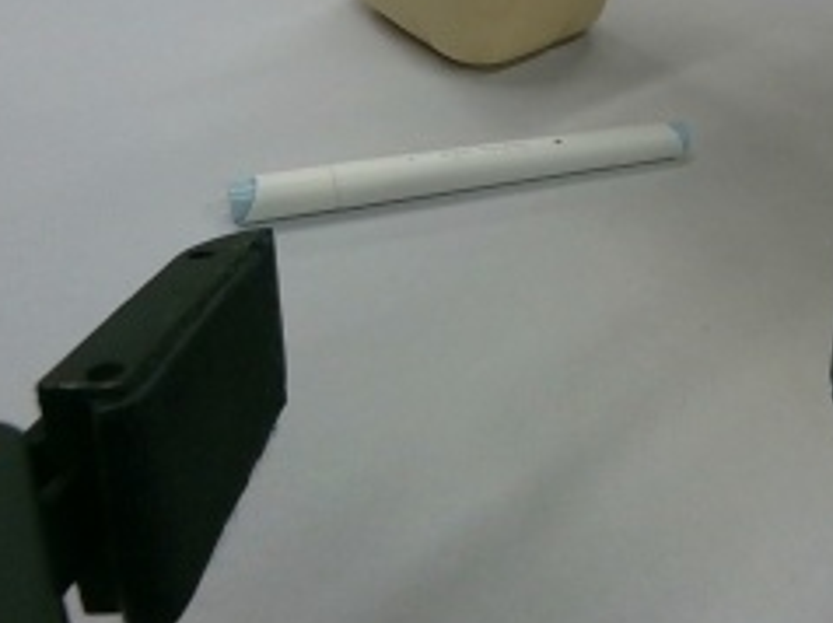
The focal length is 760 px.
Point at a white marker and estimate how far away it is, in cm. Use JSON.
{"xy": [460, 169], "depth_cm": 22.6}
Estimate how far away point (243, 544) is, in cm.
14.7
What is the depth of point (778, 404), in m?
0.190
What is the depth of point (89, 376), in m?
0.065
